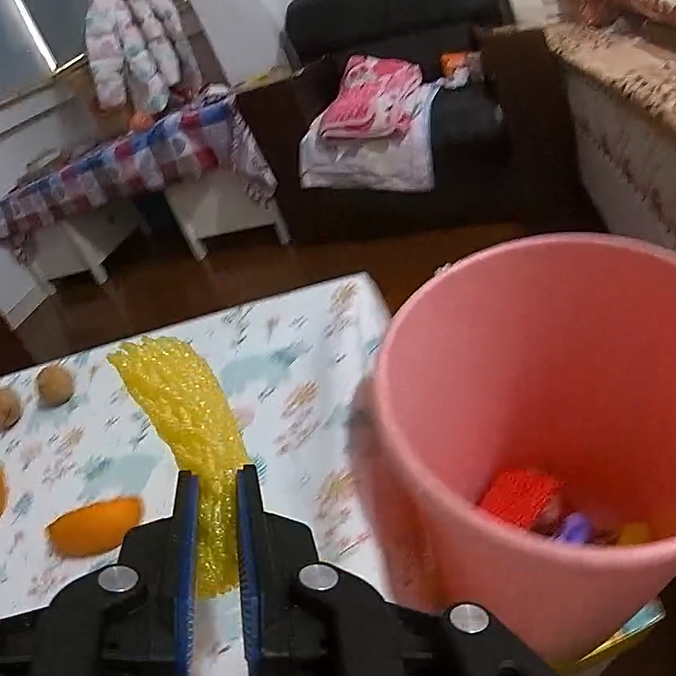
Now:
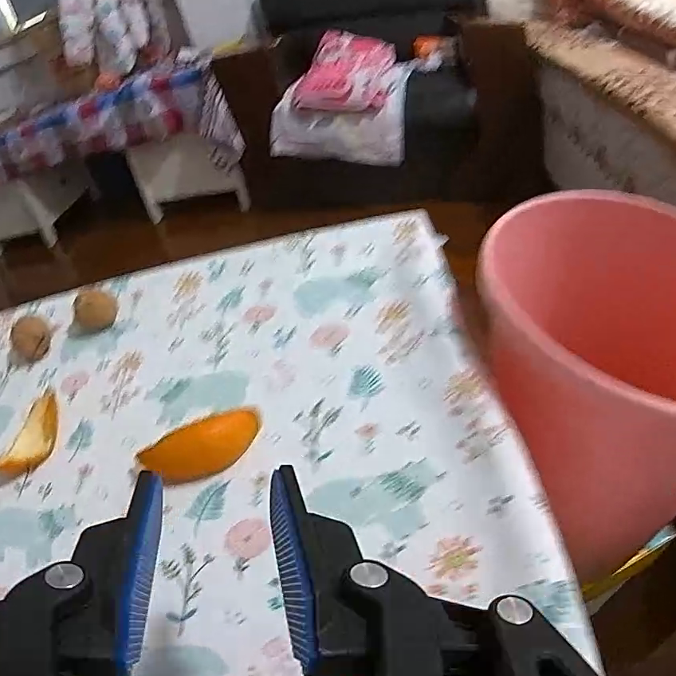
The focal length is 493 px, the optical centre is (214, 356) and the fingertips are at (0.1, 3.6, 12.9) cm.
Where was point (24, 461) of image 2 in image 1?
out of view
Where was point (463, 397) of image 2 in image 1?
[331, 500]
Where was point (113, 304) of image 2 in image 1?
[71, 379]
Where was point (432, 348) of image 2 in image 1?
[321, 440]
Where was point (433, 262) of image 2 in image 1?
[360, 335]
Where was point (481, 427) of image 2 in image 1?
[335, 538]
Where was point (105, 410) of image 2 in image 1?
[45, 482]
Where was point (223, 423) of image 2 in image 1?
[114, 509]
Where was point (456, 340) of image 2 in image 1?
[346, 432]
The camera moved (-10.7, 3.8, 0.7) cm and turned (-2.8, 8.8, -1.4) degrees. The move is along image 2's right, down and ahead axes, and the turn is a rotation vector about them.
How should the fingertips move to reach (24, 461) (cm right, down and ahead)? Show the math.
In image 1: out of view, so can't triangulate
Estimated depth: about 28.6 cm
Right of the camera: about -11.9 cm
Down from the camera: about 6.5 cm
Offset = (right, down, depth) - fingertips = (-11.9, 6.5, 28.6) - (0.1, 3.6, 12.9) = (-12.0, 2.9, 15.7) cm
Is that point where the fingertips would close? no
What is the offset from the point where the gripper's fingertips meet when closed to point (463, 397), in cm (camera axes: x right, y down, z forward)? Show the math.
In image 1: (331, 500)
Lens distortion: too large to triangulate
Estimated depth: about 22.7 cm
Right of the camera: about 12.7 cm
Down from the camera: about 2.1 cm
Offset = (right, down, depth) - fingertips = (12.7, 2.1, 22.7) - (0.1, 3.6, 12.9) = (12.6, -1.5, 9.8) cm
Is that point where the fingertips would close? no
